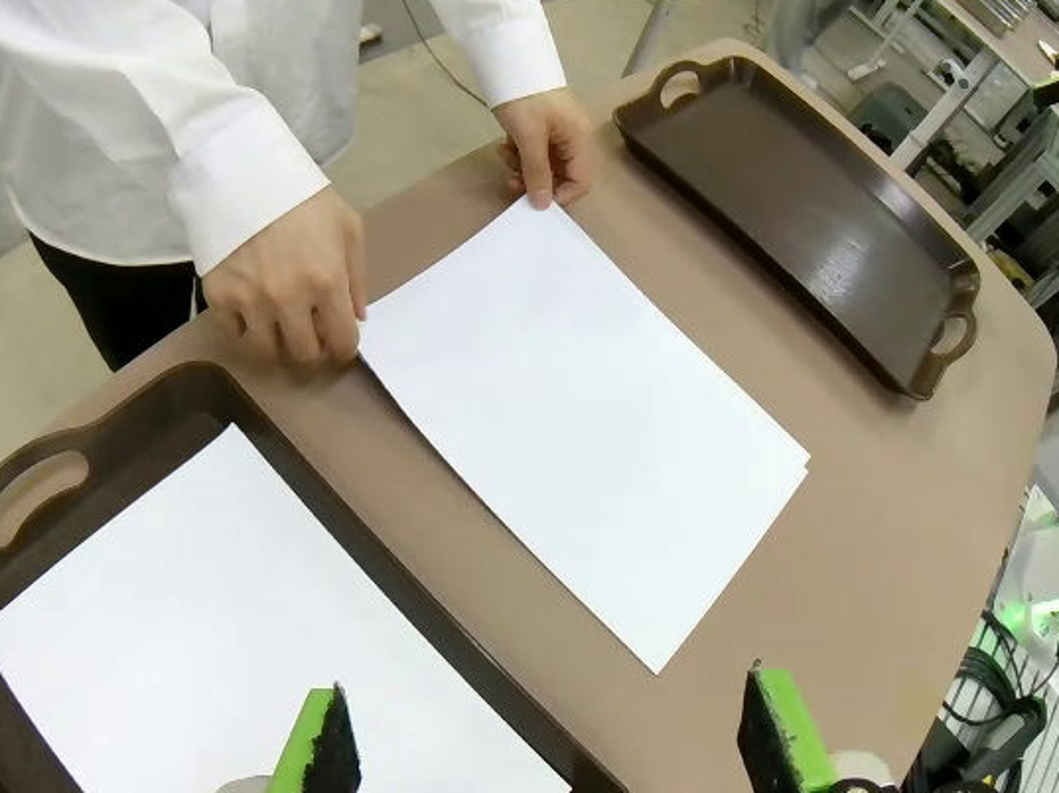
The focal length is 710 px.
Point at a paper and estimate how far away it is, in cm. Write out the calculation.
Position in the image: (632, 464)
Endpoints: (434, 268), (737, 570)
Span in pixels = sqrt((737 - 434)^2 + (570 - 268)^2) = 428 px
Real span ≈ 30.7 cm
Depth = focal length * real span / span in pixels = 710 * 30.7 / 428 = 50.9 cm
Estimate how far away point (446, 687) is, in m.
0.39
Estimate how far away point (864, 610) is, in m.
0.49
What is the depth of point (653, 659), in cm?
43.6
